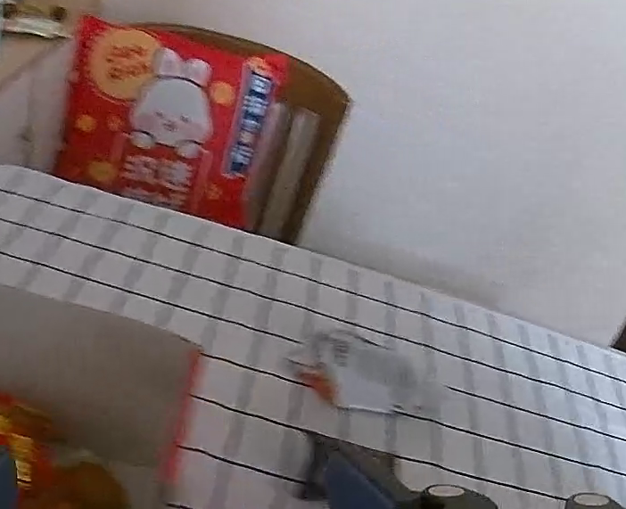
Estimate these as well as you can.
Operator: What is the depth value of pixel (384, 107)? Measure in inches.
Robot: 49.0
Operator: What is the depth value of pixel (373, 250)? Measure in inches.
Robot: 55.0
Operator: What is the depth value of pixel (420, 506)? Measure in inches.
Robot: 4.1
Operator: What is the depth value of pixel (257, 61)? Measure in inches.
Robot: 44.0
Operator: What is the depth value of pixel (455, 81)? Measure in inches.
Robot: 47.9
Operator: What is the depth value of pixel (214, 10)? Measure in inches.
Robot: 45.2
